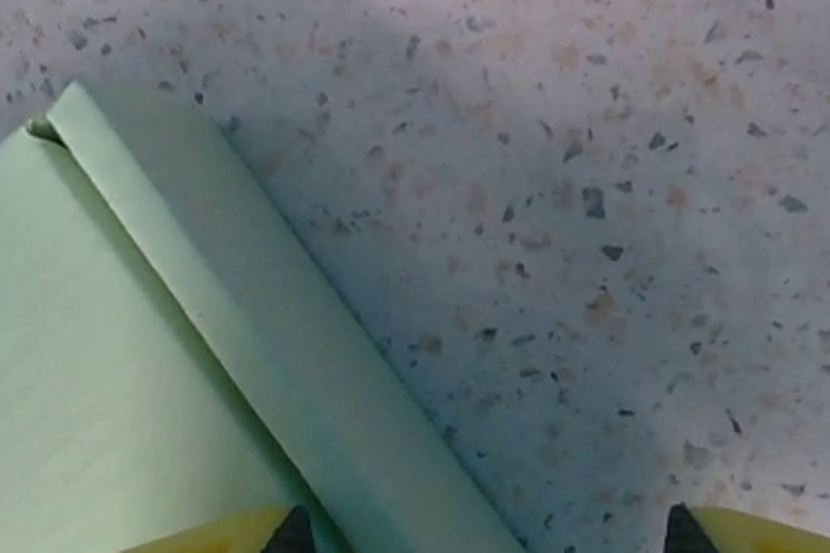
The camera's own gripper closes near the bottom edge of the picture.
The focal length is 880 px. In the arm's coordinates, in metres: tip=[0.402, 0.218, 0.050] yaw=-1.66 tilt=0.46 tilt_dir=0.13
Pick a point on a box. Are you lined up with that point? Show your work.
Box: at (3, 418)
Spot straight below the gripper: (513, 450)
Gap right in the image ≈ -0.053 m
Gap up in the image ≈ 0.013 m
Image right, in the arm's axes = (cos(yaw), sin(yaw)) = (cos(-1.66), sin(-1.66)) = (-0.089, -0.996)
Image up, in the arm's axes = (-sin(yaw), cos(yaw)) = (0.996, -0.089)
Move = gap right × image right + gap up × image up = -0.053 × (-0.089, -0.996) + 0.013 × (0.996, -0.089) = (0.018, 0.052) m
Target = tip + move = (0.402, 0.218) + (0.018, 0.052) = (0.420, 0.270) m
Length of the move = √(0.018² + 0.052²) = 0.055 m
Lined up (within 0.02 m)? 0.055 ≥ 0.02, so no
